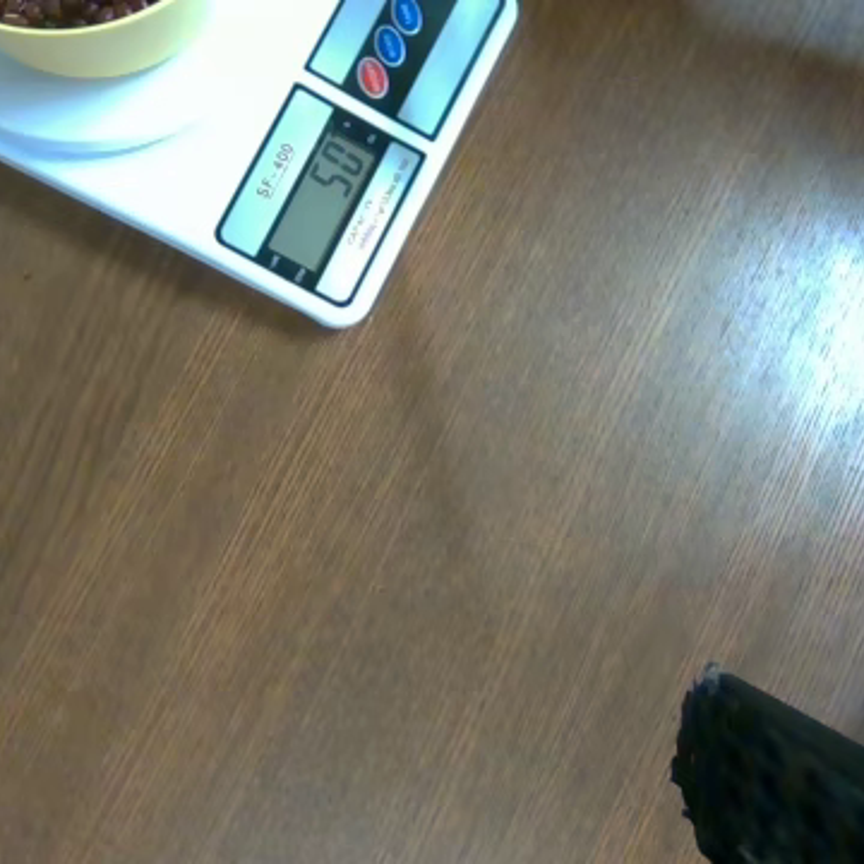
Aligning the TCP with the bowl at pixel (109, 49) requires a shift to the left.
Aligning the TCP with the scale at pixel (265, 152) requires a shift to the left.
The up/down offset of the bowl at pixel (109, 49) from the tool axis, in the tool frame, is 74mm up.
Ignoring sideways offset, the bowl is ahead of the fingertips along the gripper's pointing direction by 195mm.
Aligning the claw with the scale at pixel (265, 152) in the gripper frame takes 24mm to the left and 39mm up.
